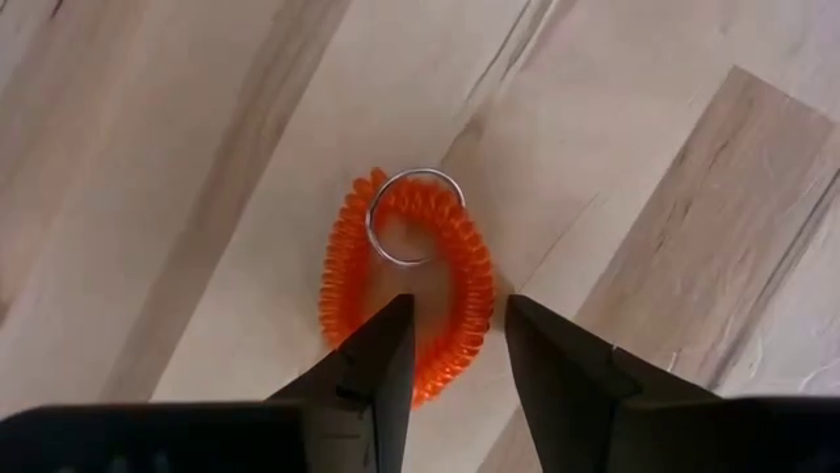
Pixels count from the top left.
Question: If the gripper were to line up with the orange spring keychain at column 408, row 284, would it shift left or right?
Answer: left

